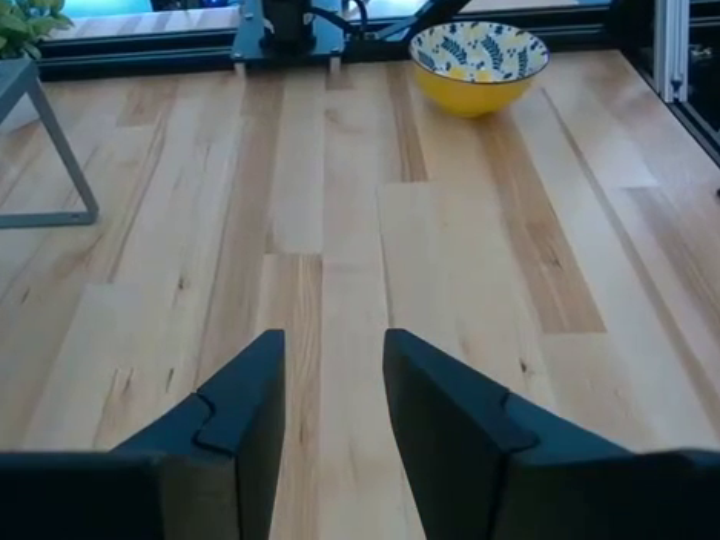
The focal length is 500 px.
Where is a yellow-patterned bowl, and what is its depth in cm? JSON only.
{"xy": [478, 59], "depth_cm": 49.0}
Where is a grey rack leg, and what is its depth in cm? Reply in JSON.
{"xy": [48, 218], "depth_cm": 42.1}
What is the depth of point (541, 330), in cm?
31.0
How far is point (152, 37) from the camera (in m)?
0.610
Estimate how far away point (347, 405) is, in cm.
28.8
